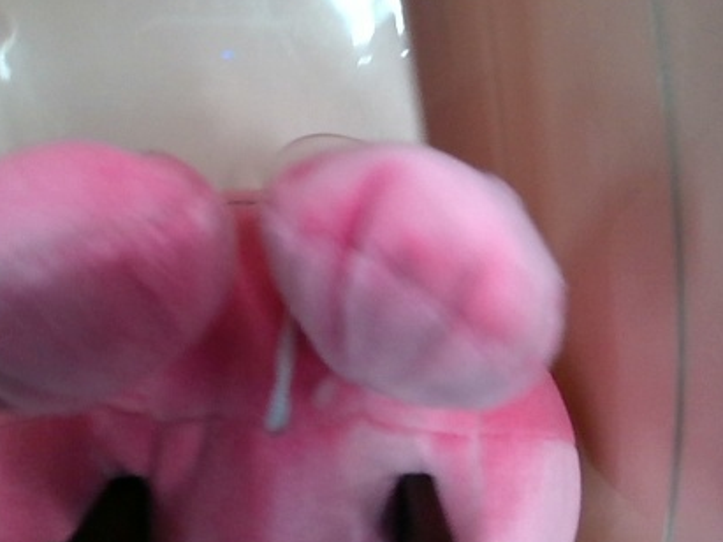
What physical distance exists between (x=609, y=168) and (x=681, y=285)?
37mm

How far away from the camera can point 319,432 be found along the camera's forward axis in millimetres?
153

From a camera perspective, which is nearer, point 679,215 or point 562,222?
point 679,215

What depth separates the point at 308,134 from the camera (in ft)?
0.755

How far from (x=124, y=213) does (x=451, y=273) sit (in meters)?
0.066

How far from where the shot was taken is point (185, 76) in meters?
0.220

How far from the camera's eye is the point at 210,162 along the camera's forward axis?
0.228 m

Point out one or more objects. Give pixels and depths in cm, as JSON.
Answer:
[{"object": "toy", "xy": [284, 437], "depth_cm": 15.1}]

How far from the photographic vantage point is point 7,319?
0.412 feet

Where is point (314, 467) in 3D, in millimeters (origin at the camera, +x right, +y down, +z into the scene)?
(-11, 44, 152)

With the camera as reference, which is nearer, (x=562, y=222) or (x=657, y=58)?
(x=657, y=58)

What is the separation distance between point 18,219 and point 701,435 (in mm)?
171

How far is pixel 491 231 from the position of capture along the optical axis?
0.142 meters

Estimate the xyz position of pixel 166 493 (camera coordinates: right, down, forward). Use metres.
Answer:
(-0.044, 0.050, 0.151)

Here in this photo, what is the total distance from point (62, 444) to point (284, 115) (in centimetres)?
12.6

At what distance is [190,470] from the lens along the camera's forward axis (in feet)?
0.494

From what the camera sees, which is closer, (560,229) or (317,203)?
(317,203)

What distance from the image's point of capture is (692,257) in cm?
17.6
